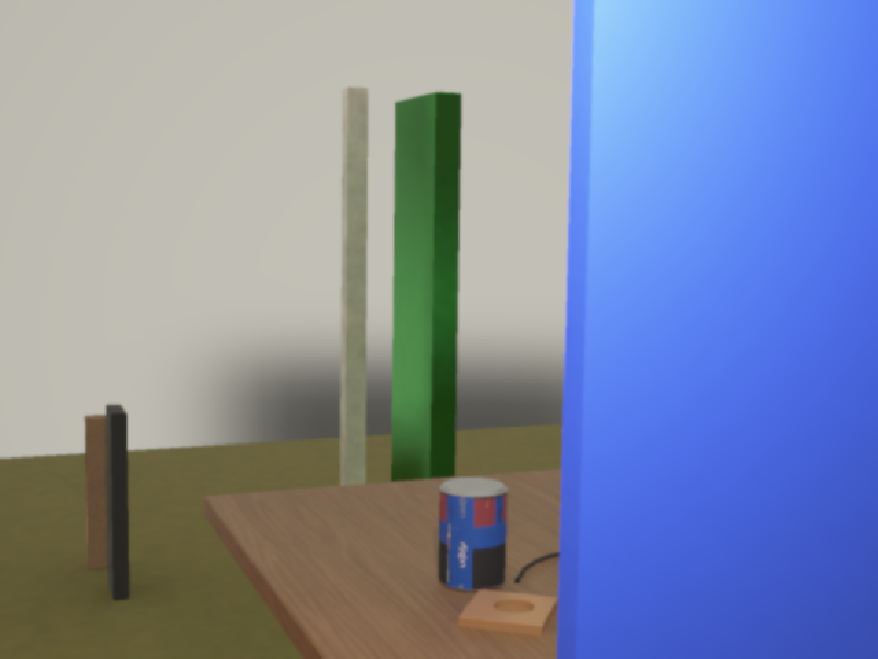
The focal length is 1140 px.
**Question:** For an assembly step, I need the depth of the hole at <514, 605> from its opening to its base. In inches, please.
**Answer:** 0.3 inches

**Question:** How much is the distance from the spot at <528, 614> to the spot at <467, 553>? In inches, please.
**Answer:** 4.4 inches

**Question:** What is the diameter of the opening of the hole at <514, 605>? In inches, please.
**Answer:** 1.6 inches

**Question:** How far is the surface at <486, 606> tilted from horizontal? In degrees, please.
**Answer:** 1°

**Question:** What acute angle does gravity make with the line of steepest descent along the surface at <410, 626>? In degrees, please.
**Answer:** 90°

